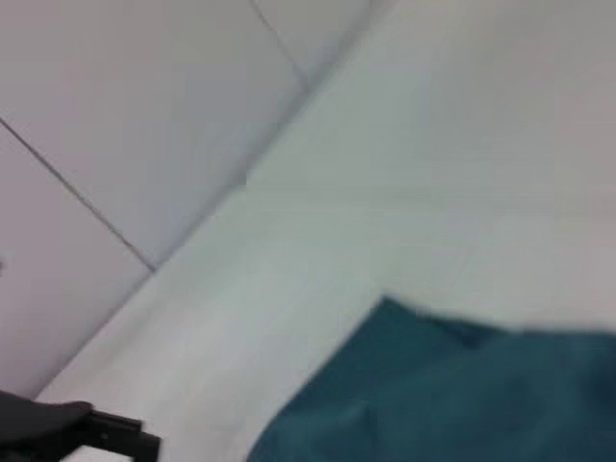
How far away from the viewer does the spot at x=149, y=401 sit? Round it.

0.59 m.

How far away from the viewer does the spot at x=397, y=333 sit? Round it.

0.45 m.

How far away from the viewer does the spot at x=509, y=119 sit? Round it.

0.56 m.

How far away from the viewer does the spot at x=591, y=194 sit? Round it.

0.44 m.

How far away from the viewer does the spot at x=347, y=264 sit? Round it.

0.56 m.

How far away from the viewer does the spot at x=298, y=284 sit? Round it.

0.58 m.

